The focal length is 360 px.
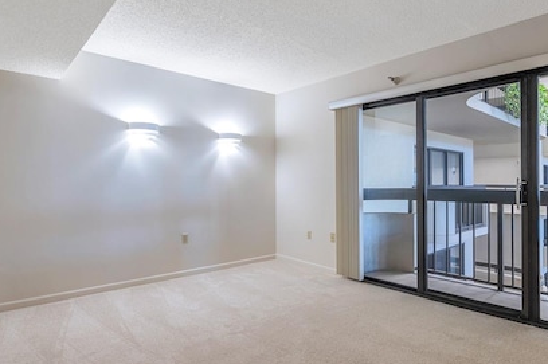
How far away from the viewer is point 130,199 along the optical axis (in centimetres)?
402

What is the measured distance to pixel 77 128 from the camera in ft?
12.3

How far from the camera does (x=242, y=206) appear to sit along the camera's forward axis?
4801 mm

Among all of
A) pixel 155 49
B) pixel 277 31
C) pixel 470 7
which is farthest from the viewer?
pixel 155 49

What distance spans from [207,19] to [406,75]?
1924 mm

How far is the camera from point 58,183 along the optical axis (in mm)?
3646

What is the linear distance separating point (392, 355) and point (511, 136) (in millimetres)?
2178

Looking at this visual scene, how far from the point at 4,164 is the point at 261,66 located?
2517 mm

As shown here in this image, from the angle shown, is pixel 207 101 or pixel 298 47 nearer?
pixel 298 47

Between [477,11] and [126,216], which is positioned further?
[126,216]

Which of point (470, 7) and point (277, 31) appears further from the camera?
point (277, 31)

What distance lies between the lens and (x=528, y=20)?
2492 millimetres

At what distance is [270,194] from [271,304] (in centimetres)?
203

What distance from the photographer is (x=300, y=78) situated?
4345 mm

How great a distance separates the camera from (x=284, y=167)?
16.4 feet

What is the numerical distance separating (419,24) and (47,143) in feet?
11.4

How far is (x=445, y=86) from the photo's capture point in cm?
310

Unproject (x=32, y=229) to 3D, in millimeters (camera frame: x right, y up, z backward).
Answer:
(-2158, -429, -3528)

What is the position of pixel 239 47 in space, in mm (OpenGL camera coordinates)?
(-294, 1256, -3391)

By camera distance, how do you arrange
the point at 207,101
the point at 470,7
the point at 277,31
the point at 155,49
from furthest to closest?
the point at 207,101 > the point at 155,49 > the point at 277,31 > the point at 470,7

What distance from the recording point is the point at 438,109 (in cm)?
350

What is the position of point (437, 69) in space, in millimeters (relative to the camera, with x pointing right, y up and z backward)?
(1530, 1050, -3148)

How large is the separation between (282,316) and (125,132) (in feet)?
8.30
